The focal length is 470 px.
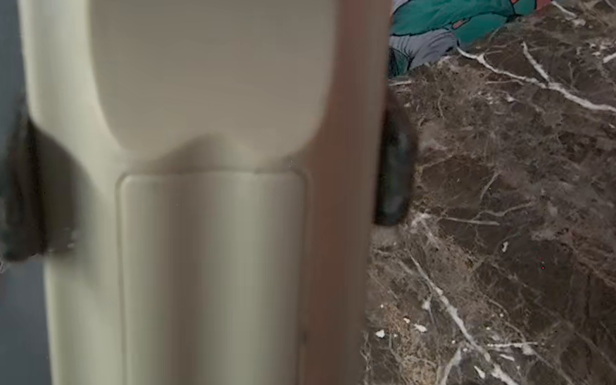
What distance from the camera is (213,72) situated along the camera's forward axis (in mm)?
54

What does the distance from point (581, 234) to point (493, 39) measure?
0.974 feet

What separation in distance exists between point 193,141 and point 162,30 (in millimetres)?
13

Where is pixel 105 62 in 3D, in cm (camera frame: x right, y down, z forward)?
(-2.3, -1.4, 5.0)

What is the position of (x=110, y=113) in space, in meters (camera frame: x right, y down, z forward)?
(-0.023, -0.008, 0.052)

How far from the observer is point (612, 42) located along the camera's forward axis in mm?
567

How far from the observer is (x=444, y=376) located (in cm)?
38.8

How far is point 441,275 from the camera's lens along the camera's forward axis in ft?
1.456

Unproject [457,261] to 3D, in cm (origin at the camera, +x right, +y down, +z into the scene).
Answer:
(11.8, 5.2, 44.7)

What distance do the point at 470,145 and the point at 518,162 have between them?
0.164ft

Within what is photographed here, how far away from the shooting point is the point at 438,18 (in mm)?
695

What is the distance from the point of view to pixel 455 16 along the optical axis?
0.701 metres

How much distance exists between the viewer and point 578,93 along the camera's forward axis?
533mm

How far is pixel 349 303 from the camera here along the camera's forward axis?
70 millimetres

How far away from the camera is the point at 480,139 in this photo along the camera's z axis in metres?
0.534
